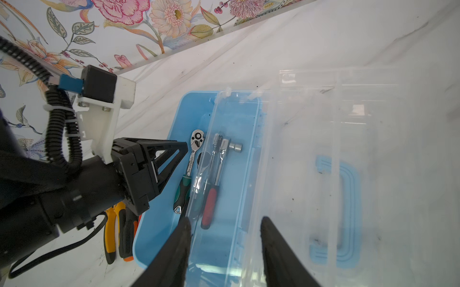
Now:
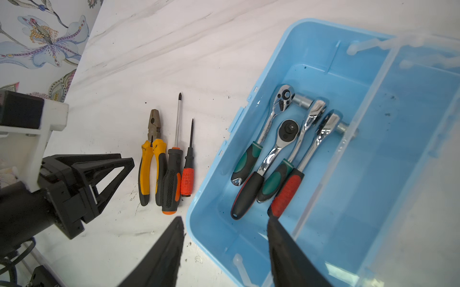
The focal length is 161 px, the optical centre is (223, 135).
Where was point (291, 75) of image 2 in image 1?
[202, 122]
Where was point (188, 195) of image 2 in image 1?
hidden
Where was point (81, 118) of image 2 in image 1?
hidden
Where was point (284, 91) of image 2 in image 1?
[195, 134]
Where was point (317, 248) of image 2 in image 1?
[241, 239]
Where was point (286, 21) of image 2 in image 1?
[194, 90]
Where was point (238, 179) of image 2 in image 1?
[178, 207]
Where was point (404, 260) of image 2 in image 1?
[290, 222]
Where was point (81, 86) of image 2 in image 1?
hidden
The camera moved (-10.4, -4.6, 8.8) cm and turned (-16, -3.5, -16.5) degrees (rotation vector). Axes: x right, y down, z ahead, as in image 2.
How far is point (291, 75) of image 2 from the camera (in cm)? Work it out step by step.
In image 1: (202, 122)
Lens distortion: small
Corrected for the turn = (202, 122) rotated by (16, 3.5, 16.5) degrees = (222, 71)
Parallax in x = 222 − 291 = -69 px
Pixels from centre = 222 − 223 = -1 px
Depth = (focal length × move right − pixels from centre × move ahead) / parallax = (161 × (-10.4) − (-1) × 8.8) / (-69) = (-1674.4 − (-8.8)) / (-69) = -1665.6 / (-69) = 24.1 cm
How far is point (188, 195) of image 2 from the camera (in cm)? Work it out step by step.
In image 1: hidden, so can't triangulate
Depth ≈ 25.7 cm
